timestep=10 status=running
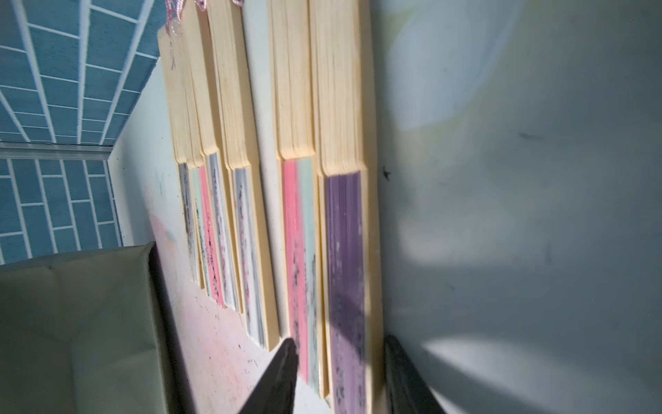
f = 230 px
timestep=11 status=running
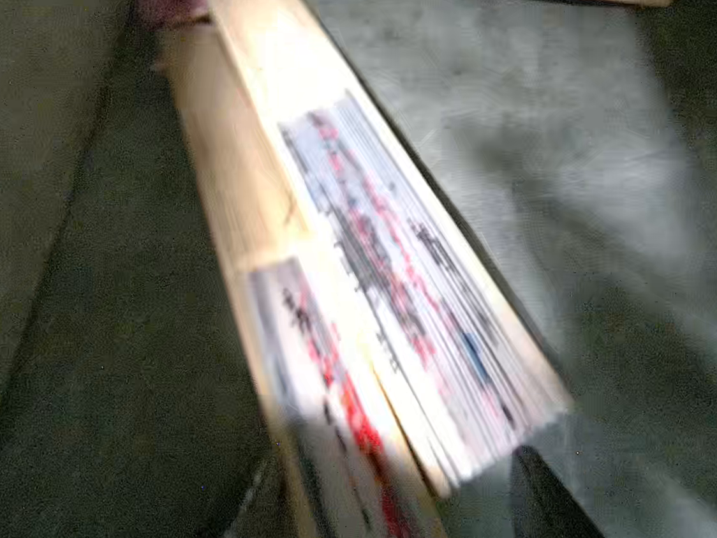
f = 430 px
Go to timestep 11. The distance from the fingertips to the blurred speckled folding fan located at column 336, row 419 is 1.4cm.
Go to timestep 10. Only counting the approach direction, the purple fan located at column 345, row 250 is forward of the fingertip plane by 1.2cm.
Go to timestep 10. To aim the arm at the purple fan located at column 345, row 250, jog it 0.4cm to the right and 3.5cm up.
